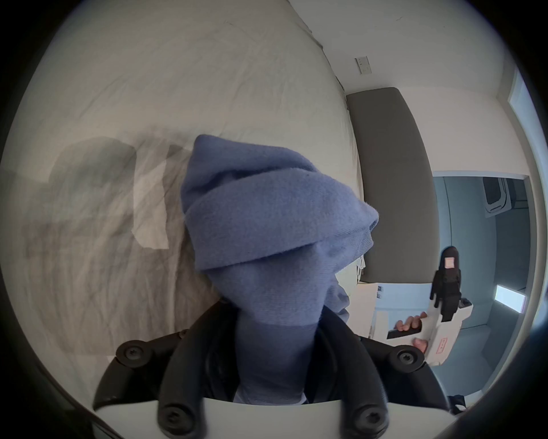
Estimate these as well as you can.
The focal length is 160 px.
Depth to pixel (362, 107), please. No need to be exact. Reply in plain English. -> The distance from the camera to pixel (362, 107) is 0.97 m.
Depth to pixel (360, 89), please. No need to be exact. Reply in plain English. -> The distance from the camera to pixel (360, 89) is 0.97 m.
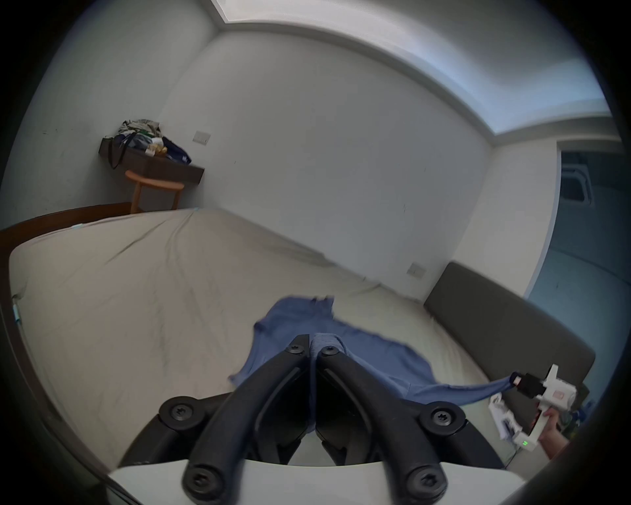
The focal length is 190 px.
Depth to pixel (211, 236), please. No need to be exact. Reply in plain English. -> The distance from the camera to pixel (211, 236) is 0.70 m.
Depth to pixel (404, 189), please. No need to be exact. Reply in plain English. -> The distance from the camera to pixel (404, 189) is 1.32 m.
